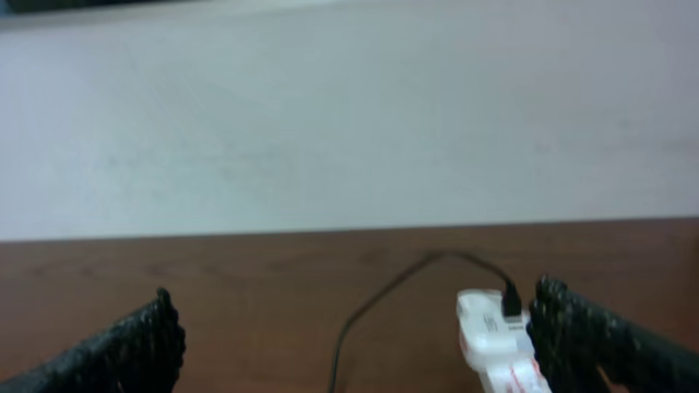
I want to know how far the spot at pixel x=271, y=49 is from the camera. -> 51.8 centimetres, roughly.
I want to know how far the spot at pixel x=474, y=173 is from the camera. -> 58.1 centimetres, roughly.
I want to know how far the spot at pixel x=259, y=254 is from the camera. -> 57.3 centimetres, roughly.
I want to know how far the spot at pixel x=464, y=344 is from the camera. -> 32.6 centimetres, roughly.
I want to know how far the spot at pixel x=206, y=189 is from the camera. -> 60.8 centimetres, roughly.
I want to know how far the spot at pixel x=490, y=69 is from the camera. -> 51.9 centimetres, roughly.
